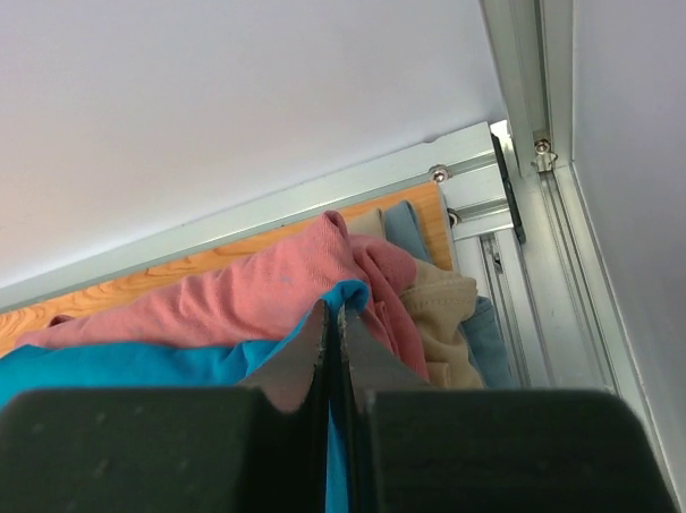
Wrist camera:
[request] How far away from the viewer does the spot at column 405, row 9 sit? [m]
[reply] 0.187 m.
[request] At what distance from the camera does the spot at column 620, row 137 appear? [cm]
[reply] 15.6 cm.
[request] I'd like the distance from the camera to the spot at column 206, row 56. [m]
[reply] 0.199 m.
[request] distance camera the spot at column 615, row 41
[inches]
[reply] 5.3 in.
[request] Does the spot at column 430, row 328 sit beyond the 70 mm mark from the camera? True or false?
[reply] True.
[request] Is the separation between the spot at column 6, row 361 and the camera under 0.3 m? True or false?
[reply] True.
